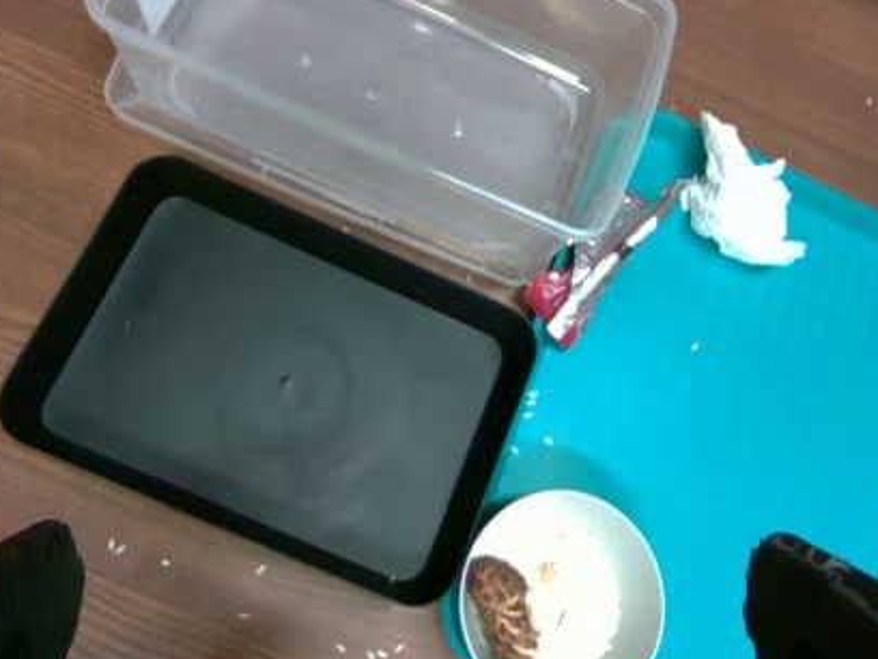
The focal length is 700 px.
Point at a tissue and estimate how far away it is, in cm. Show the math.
Pixel: (732, 201)
Edge pixels: (714, 240), (767, 164)
Size in the image = √((767 - 714)² + (240 - 164)²) = 93 px
Real size ≈ 6.4 cm
Distance from the camera = focal length · real size / size in the image = 700 · 6.4 / 93 = 48.2 cm
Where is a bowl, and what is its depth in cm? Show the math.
Pixel: (560, 524)
Edge pixels: (459, 595), (663, 595)
Size in the image = 663 - 459 = 204 px
Real size ≈ 12.3 cm
Distance from the camera = focal length · real size / size in the image = 700 · 12.3 / 204 = 42.2 cm
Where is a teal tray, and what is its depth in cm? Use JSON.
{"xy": [752, 438], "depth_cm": 48.3}
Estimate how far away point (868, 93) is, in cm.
58.2
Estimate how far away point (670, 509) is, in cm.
45.9
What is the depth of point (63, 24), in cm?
46.2
